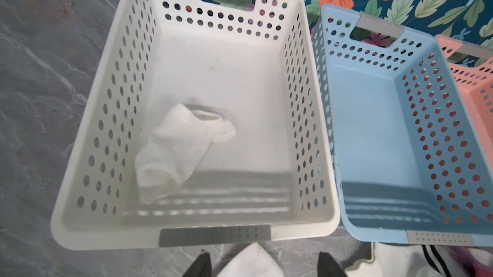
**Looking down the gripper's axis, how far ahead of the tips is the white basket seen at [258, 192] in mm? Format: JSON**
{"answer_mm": 133}

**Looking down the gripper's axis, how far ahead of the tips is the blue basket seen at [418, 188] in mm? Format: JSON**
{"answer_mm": 184}

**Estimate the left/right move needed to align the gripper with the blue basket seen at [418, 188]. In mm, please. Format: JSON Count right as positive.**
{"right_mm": 236}

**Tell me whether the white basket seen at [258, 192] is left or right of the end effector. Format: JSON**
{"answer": "left"}

